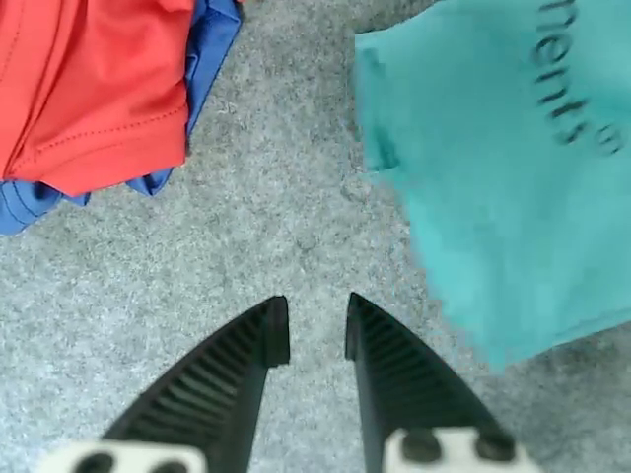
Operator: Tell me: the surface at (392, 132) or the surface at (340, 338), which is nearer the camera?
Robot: The surface at (392, 132).
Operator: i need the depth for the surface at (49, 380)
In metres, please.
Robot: 0.214 m.
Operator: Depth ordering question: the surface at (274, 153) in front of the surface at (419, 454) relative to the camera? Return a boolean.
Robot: False
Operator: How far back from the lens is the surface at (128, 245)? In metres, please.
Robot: 0.188 m.
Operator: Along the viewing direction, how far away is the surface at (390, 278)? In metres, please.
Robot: 0.193 m.
